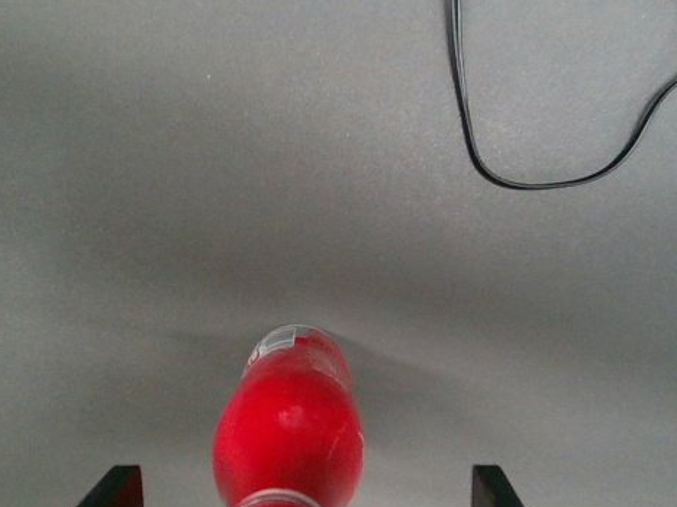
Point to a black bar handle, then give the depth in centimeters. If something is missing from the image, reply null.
null
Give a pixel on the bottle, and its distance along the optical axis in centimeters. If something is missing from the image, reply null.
(289, 436), 16 centimeters
